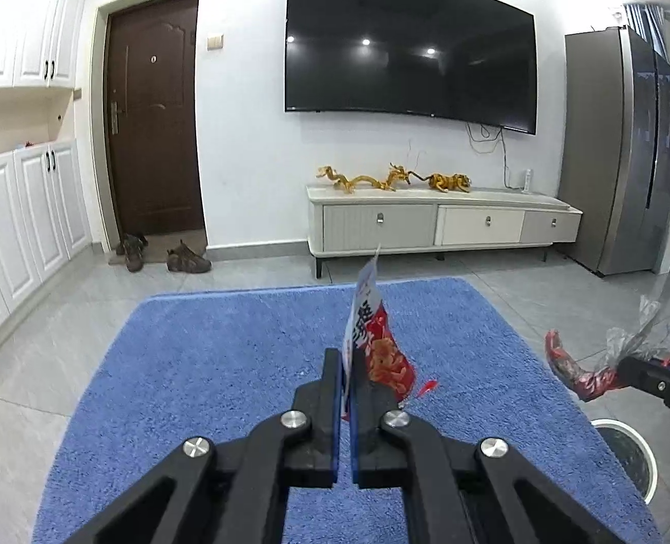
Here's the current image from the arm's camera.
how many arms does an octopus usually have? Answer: an octopus usually has eight arms.
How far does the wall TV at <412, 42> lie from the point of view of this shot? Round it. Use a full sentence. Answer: The depth at the wall TV at <412, 42> is 1.3 metres.
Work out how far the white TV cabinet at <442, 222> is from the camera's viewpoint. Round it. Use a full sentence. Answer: Measured from the camera, the white TV cabinet at <442, 222> is 1.6 metres away.
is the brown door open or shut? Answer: the brown door is shut.
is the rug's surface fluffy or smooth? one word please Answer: fluffy
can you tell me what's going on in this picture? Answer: a black gripper is holding a red and white packet over a rug in a living room, with a second gripper holding a plastic wrapper near a bin on the right.
